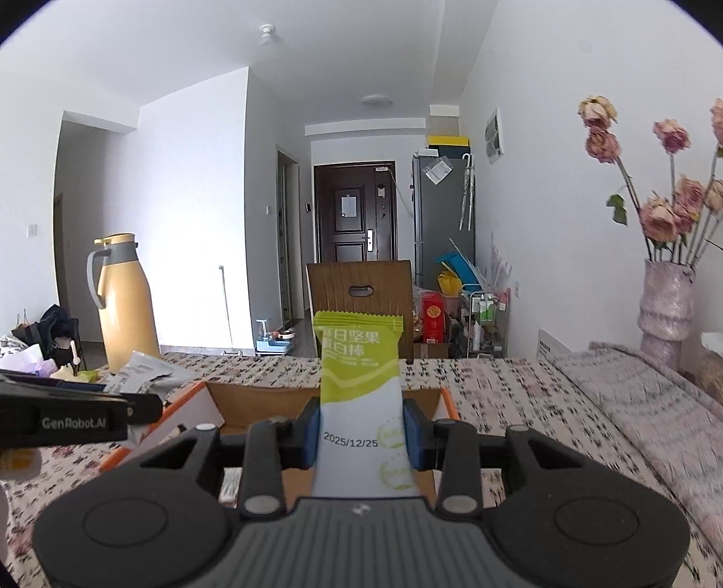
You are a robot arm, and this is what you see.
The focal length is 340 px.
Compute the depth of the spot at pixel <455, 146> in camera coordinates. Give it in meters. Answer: Maybe 2.764 meters.
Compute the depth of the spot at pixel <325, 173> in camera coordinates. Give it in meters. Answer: Maybe 4.483 meters.
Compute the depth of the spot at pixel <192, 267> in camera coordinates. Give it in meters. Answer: Maybe 2.749 meters.
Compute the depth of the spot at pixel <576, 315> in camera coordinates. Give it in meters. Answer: Maybe 1.091 meters.
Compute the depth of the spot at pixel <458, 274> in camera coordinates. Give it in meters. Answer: Maybe 2.598 meters.
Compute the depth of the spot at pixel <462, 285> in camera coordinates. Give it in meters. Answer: Maybe 2.517 meters.
